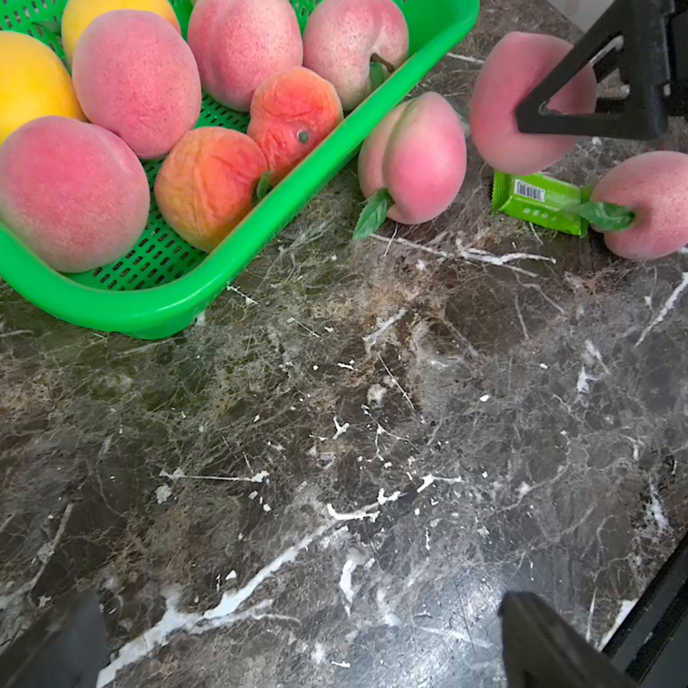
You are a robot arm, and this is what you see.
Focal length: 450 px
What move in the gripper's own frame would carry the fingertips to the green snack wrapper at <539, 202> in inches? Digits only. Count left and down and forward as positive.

-7.7, -1.0, 12.5

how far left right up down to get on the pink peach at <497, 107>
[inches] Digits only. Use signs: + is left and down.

-5.0, -3.5

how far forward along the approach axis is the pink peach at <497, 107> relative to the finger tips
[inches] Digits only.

10.2

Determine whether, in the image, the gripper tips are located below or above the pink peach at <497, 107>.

below

